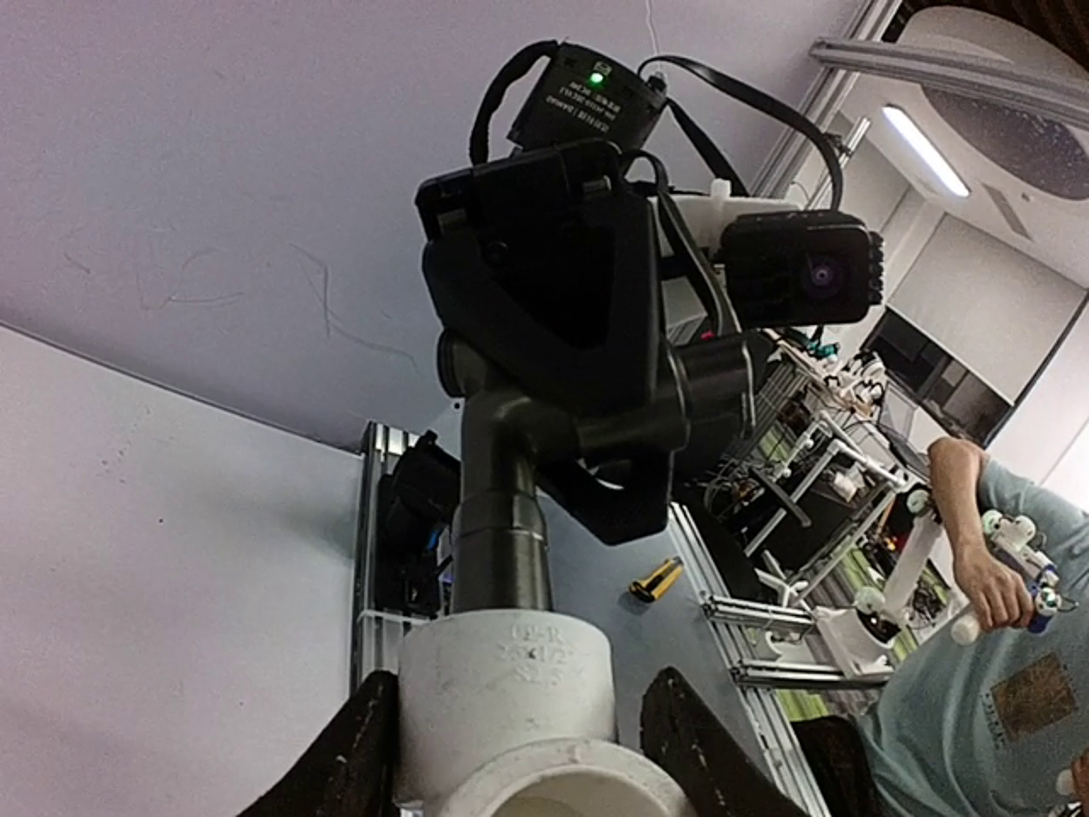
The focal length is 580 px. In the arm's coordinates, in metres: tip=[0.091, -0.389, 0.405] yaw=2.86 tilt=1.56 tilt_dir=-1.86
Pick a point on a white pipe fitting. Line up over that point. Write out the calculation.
White pipe fitting: at (511, 681)
Going straight down, the gripper lands at: (532, 692)
Gap right in the picture ≈ -0.010 m
Gap up in the picture ≈ -0.009 m
Picture right, in the arm's axes = (cos(yaw), sin(yaw)) = (cos(2.86), sin(2.86)) = (-0.961, 0.278)
Picture up, in the arm's axes = (-sin(yaw), cos(yaw)) = (-0.278, -0.961)
Move = gap right × picture right + gap up × picture up = -0.010 × (-0.961, 0.278) + (-0.009) × (-0.278, -0.961) = (0.012, 0.006) m
New position = tip + move = (0.091, -0.389) + (0.012, 0.006) = (0.103, -0.383) m
Distance to move = √(0.012² + 0.006²) = 0.013 m
Lined up to begin with (within 0.02 m)? 0.013 < 0.02, so yes
